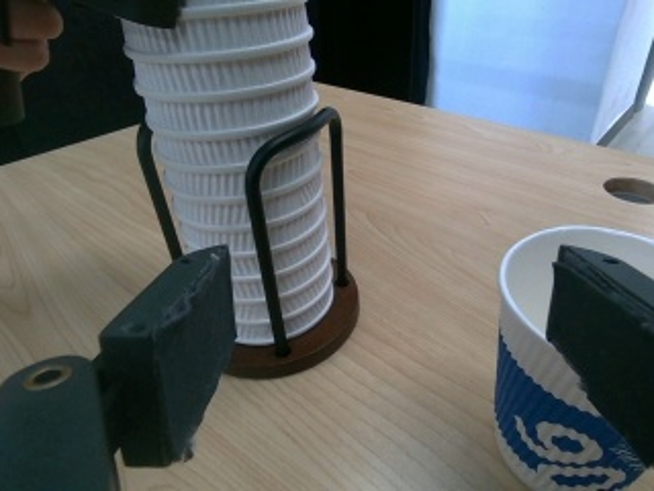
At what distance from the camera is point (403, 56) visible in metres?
1.478

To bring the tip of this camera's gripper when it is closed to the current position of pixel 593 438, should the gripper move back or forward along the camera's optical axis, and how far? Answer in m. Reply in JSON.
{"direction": "forward", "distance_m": 0.028}

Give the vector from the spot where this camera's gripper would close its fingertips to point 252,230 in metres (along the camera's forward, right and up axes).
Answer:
(0.083, -0.047, 0.013)

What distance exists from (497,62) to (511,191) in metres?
1.533

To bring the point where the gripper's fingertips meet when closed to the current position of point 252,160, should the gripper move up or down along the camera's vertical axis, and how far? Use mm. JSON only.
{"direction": "up", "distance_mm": 40}

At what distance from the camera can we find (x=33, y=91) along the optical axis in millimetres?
1116

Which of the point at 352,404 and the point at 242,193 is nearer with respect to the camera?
the point at 242,193

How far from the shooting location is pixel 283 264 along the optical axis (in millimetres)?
221

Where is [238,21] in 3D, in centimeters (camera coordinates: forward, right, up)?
(16.0, -3.2, 8.0)

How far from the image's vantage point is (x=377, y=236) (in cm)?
34.5

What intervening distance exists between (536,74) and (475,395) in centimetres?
171.4

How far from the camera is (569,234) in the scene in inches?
6.86

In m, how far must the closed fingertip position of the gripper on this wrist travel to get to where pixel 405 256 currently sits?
0.213

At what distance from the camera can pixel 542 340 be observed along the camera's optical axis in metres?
0.132

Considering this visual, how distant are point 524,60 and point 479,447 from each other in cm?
174.7

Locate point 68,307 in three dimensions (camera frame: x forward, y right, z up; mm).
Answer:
(305, -172, -42)

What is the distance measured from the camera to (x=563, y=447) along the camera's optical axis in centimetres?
15.0

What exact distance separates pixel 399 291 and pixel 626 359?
0.719 ft

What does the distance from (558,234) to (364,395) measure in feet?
0.401

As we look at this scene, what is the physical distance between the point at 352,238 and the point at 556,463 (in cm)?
21.7

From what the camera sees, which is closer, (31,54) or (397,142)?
(31,54)

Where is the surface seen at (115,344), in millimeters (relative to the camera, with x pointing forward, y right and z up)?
(64, -30, -14)

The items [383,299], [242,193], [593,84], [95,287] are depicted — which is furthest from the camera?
[593,84]

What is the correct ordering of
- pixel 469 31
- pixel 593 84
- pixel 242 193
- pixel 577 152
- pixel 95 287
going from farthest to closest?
pixel 469 31 > pixel 593 84 > pixel 577 152 > pixel 95 287 > pixel 242 193

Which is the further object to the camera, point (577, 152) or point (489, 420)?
point (577, 152)

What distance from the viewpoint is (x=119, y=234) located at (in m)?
0.376

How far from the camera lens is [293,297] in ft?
0.767
